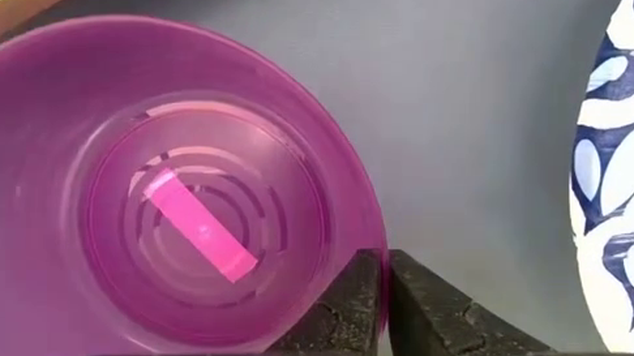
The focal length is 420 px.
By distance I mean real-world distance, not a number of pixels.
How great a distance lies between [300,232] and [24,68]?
0.08 metres

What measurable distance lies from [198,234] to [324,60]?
0.07 metres

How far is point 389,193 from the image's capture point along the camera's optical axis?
0.14m

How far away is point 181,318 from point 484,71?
12.3 centimetres

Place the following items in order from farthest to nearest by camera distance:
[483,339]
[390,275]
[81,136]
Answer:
[81,136], [390,275], [483,339]

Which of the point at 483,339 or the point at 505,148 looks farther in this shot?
the point at 505,148

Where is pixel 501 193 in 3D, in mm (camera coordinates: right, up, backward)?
(60, -5, -134)

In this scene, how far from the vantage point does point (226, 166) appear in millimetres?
128

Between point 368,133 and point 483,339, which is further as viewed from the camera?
point 368,133

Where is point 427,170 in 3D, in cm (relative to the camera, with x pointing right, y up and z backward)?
(3.5, 0.2, -13.4)

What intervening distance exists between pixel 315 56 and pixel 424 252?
7.2 cm

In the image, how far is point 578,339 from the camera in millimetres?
140

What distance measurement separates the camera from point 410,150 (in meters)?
0.13

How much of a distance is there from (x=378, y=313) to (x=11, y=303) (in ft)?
0.37

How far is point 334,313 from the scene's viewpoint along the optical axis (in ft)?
0.23

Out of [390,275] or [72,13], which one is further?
[72,13]

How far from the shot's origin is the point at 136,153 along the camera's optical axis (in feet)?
0.42

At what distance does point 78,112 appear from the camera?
118 millimetres

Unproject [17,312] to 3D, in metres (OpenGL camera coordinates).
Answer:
(-0.087, -0.039, -0.125)

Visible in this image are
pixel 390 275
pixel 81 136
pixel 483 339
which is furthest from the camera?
pixel 81 136

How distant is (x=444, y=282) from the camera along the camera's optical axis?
0.08m

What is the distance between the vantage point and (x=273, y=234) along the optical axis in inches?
5.19

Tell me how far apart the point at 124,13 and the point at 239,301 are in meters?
0.09
